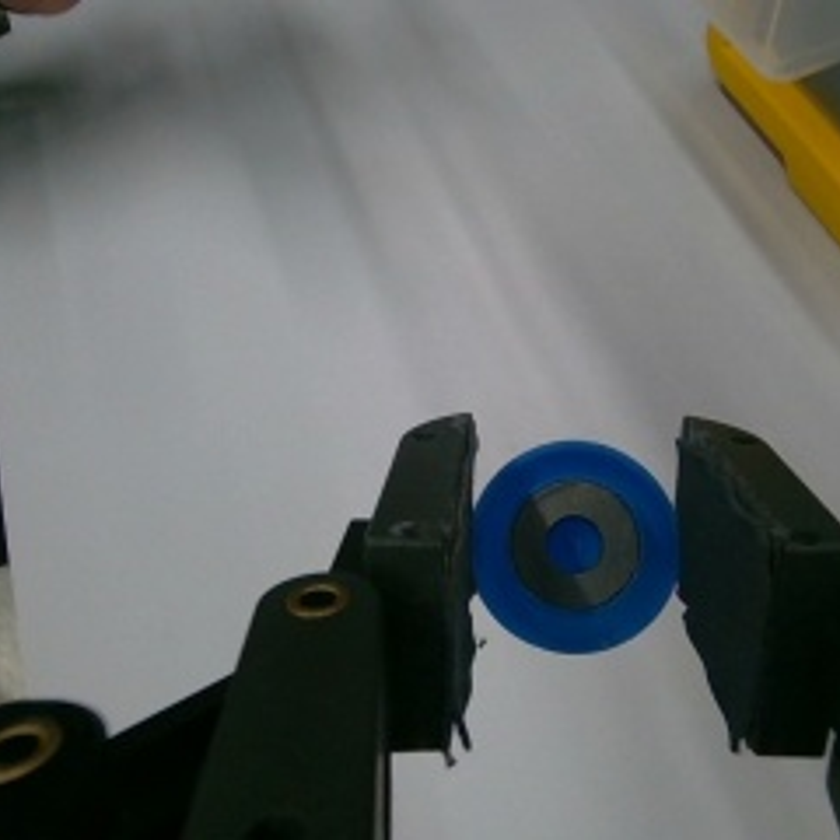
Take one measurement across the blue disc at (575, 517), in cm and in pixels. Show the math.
Actual size ~ 2.4 cm
Edges: (575, 442), (575, 652)
Size in pixels = 652 - 442 = 210 px
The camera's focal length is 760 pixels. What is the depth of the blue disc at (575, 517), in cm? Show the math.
Depth = focal length * actual size / size in pixels = 760 * 2.4 / 210 = 8.7 cm
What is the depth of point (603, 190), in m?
0.327
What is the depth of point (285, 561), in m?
0.255
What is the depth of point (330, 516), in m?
0.262
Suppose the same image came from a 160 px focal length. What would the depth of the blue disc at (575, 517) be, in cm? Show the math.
Depth = focal length * actual size / size in pixels = 160 * 2.4 / 210 = 1.8 cm
